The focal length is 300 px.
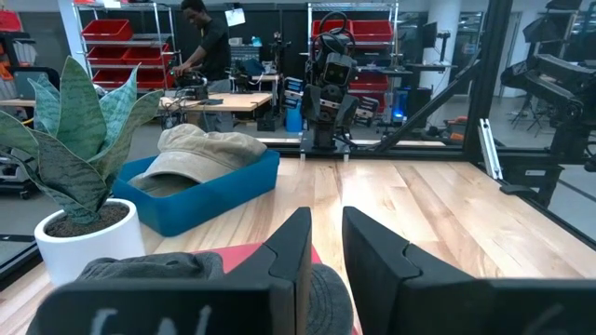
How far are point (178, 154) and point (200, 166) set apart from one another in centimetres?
4.8

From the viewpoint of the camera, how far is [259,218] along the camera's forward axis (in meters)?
0.489

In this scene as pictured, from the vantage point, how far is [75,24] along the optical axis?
12.658ft

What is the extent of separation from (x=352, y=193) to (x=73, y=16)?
16.053ft

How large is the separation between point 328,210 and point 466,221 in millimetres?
221

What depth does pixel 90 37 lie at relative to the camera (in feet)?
12.315

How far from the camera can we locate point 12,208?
2.491 metres

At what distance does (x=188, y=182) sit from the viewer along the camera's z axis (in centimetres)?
48.1

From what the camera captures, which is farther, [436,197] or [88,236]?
[436,197]

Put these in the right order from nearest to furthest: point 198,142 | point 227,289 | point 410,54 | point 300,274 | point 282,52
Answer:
point 227,289 → point 300,274 → point 198,142 → point 410,54 → point 282,52

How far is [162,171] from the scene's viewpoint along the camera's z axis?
1.485 ft

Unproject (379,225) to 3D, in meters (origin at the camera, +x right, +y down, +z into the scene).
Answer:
(0.023, 0.016, 0.087)

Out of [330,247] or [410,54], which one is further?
[410,54]

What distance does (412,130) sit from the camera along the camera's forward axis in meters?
0.805

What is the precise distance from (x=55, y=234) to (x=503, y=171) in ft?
2.905

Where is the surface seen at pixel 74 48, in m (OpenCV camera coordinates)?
(-2.948, -1.590, 3.894)

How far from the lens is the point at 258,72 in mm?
3757

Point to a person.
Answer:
(206, 42)
